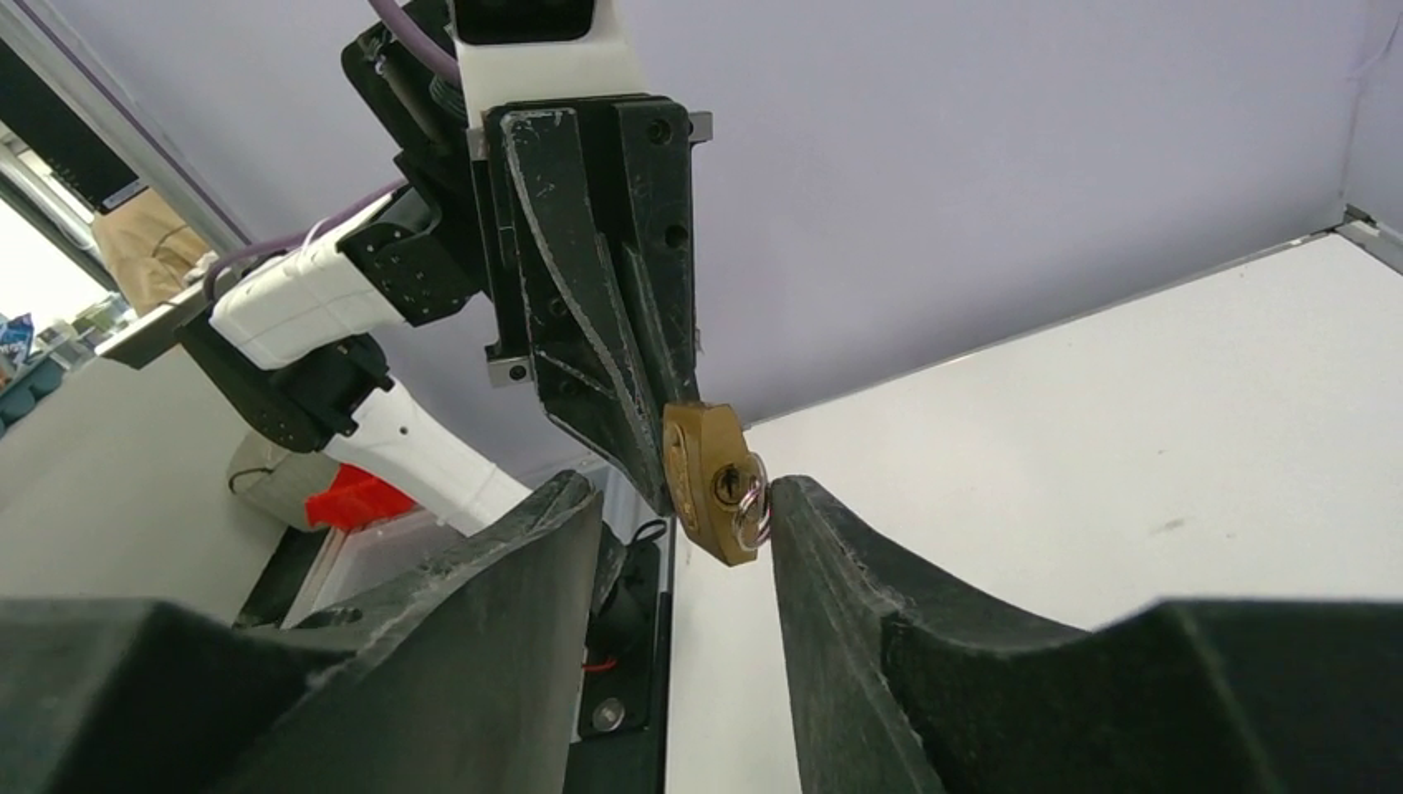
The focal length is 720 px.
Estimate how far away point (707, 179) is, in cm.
70.2
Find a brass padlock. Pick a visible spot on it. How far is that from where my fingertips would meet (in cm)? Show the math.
Where the fingertips would meet: at (684, 481), depth ≈ 14.9 cm
Brass padlock: at (713, 467), depth ≈ 16.0 cm
Ahead = object depth - fingertip depth = 16.0 - 14.9 = 1.1 cm
Right of the fingertips ≈ 0.6 cm
Down from the fingertips ≈ -0.2 cm
Total distance = √(ahead² + right² + down²) = √(1.1² + 0.6² + (-0.2)²) = 1.3 cm
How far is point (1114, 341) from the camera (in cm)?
69.5
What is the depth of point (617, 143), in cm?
21.5
